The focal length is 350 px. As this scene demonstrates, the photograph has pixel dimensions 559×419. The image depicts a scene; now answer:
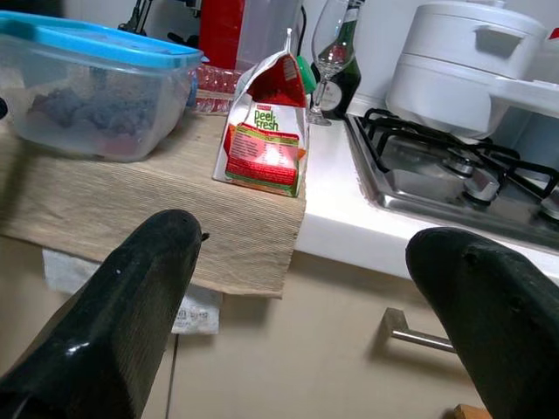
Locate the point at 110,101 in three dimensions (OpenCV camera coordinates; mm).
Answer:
(-109, -65, 226)

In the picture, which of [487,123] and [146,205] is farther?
[487,123]

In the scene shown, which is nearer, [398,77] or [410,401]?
[410,401]

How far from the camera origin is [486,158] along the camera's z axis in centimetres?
41.4

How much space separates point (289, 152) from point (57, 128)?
0.162 metres

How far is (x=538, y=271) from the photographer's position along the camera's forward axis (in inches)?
2.69

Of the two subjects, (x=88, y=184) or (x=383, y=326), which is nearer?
(x=88, y=184)

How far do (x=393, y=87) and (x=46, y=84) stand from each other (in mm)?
499

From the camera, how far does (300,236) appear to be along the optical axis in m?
0.270

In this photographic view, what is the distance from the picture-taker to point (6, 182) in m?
0.265

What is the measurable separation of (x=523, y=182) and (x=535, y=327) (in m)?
0.507

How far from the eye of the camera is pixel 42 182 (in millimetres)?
263

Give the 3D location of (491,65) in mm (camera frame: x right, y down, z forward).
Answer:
(291, -190, 486)

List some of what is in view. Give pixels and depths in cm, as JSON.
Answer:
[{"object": "carton", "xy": [266, 130], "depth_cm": 26.1}]

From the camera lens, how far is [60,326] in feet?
0.183

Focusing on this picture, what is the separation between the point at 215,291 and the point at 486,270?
24.1cm

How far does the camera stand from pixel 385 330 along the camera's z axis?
0.318 m

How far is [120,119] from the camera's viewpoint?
0.759 ft
